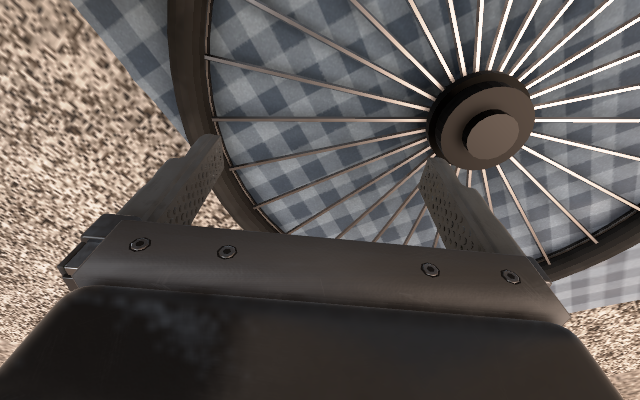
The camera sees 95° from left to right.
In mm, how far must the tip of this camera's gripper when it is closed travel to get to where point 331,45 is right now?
167

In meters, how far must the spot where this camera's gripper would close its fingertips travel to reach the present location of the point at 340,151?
0.205

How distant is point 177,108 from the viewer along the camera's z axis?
13.29 inches

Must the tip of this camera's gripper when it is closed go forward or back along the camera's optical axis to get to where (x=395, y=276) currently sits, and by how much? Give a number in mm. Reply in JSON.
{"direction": "back", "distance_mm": 92}

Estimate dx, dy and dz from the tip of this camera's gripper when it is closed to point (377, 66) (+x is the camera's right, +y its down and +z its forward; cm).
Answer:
(5.3, -10.8, 12.1)

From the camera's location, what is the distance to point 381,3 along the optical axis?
0.272 metres

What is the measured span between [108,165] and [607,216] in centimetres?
68.4

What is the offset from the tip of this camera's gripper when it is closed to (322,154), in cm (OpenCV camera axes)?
(0.1, -3.6, 20.4)

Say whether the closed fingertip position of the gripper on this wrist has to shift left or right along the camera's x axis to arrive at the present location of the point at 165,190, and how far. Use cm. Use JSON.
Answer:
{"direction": "left", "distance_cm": 6.0}

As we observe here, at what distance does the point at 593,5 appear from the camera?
0.268 m

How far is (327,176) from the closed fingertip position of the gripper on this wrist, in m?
0.198

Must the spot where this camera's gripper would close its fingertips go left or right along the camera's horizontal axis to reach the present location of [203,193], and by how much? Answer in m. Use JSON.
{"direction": "left", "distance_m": 0.056}

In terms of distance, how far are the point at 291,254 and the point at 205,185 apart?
0.266 feet

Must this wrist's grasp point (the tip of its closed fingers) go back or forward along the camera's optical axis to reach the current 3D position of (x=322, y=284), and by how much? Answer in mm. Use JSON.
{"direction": "back", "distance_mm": 96}

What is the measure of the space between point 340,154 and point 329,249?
0.981 feet

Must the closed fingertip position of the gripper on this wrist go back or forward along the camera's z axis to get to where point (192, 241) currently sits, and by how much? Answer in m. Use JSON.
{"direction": "back", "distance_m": 0.090}

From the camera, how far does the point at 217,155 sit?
0.151 metres

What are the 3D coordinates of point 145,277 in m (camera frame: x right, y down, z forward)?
(-0.038, 0.017, 0.063)

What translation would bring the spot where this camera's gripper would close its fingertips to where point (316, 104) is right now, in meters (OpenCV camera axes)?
(-0.006, -0.087, 0.167)

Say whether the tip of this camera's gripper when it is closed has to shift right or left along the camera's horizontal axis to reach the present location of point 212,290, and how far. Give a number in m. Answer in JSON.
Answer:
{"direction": "left", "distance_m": 0.025}
